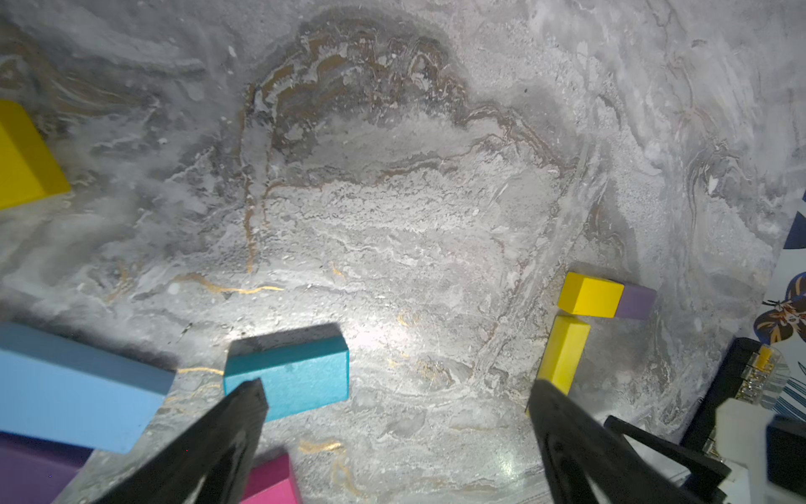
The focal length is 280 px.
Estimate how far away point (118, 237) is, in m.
0.12
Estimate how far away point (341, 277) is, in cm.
15.7
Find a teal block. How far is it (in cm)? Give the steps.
Position in the image: (292, 375)
Opposite edges: (282, 347), (294, 413)
Size in pixels = √((294 - 282)² + (413 - 347)²) = 67 px
Physical size ≈ 3.3 cm
Depth = focal length · physical size / size in pixels = 280 · 3.3 / 67 = 13.8 cm
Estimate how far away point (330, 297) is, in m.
0.16
